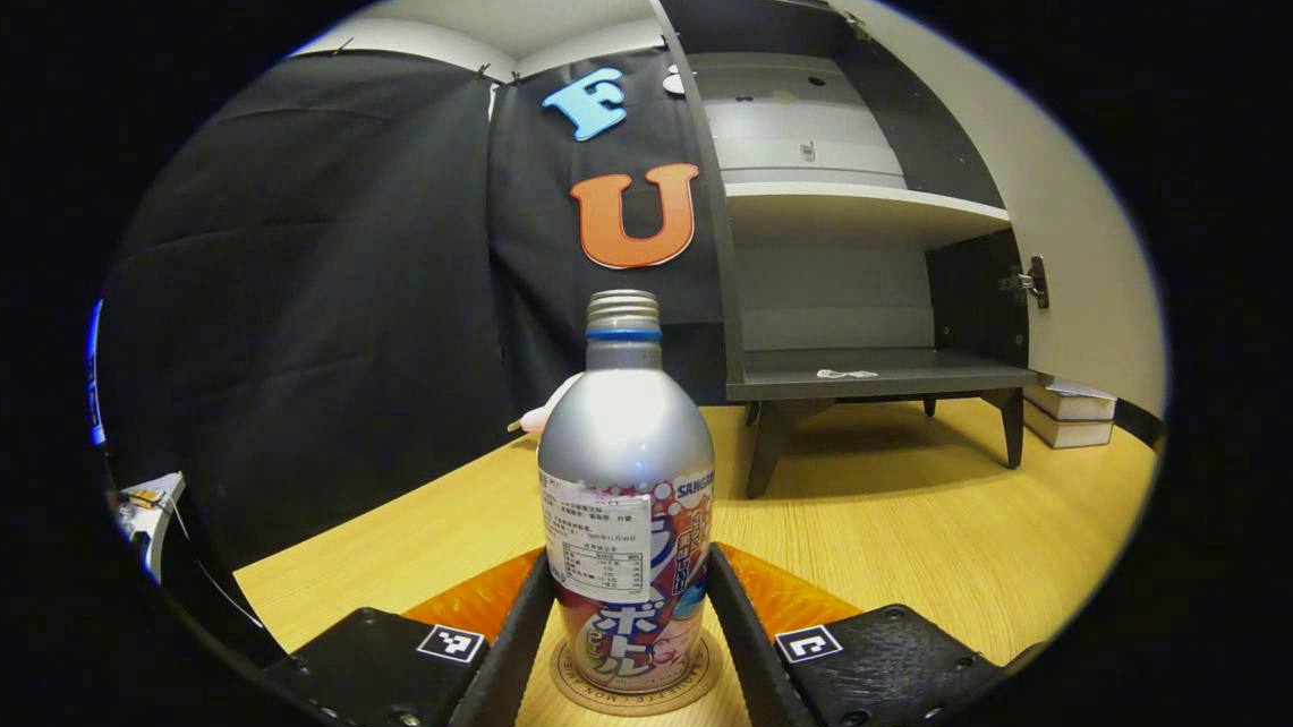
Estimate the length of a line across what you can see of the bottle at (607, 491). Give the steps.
Actual size ≈ 5.1 cm
Edges: (542, 491), (713, 491)
Size in the image = 713 − 542 = 171 px
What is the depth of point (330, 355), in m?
0.520
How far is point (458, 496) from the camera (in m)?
0.389
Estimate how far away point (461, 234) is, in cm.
71.4
